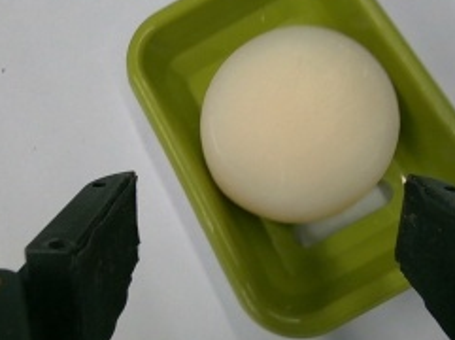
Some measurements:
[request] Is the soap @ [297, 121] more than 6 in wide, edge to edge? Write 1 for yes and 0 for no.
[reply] 0
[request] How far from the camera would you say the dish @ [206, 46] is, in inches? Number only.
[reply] 6.7
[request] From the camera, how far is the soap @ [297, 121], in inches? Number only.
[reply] 5.1
